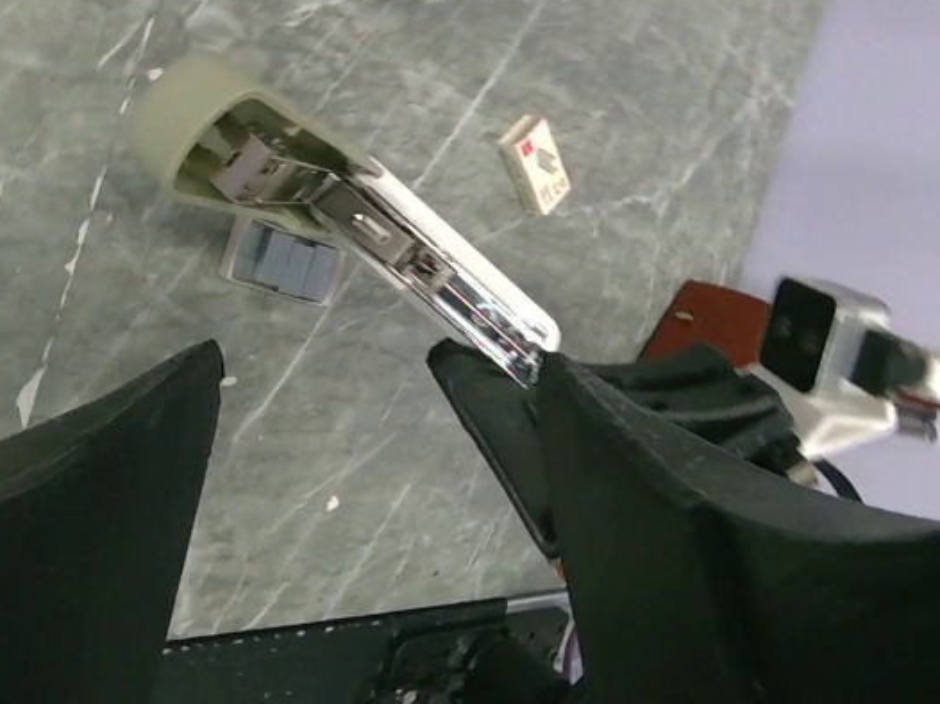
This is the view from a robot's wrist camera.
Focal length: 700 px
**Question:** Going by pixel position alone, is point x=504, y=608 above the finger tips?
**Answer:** No.

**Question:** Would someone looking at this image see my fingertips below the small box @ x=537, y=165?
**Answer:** Yes.

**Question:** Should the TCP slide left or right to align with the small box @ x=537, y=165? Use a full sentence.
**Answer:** From the hand's current position, the small box @ x=537, y=165 is to the right.

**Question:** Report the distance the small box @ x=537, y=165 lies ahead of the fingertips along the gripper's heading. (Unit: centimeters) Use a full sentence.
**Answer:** In the pointing direction, the distance still to close between the jaws and the small box @ x=537, y=165 is 24 centimeters.

